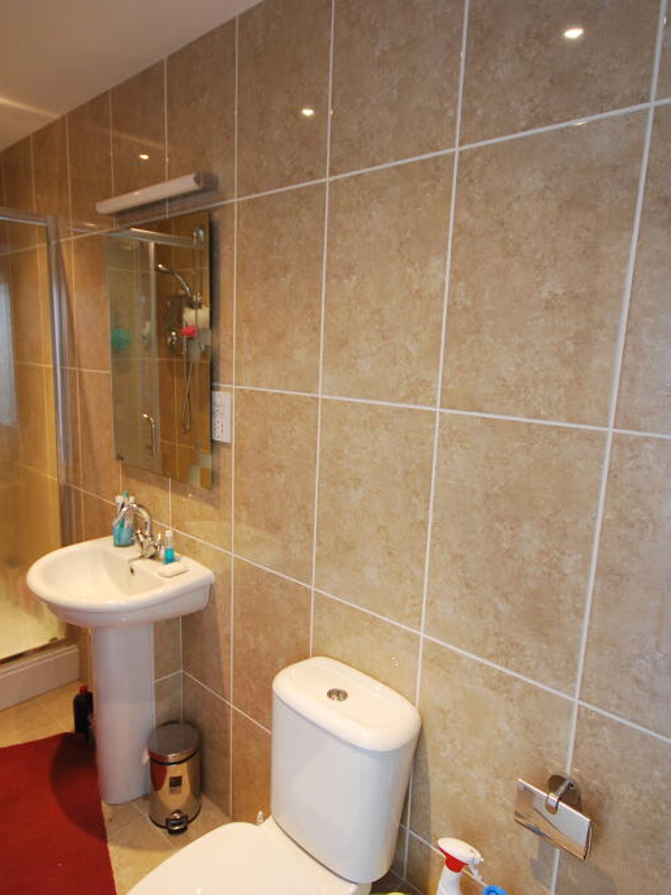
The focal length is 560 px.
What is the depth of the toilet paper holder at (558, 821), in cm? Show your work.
Endpoints: (559, 774), (559, 849)
True span ≈ 14.3 cm
Span in pixels = 849 - 774 = 75 px
Depth = focal length × true span / span in pixels = 560 × 14.3 / 75 = 106.8 cm
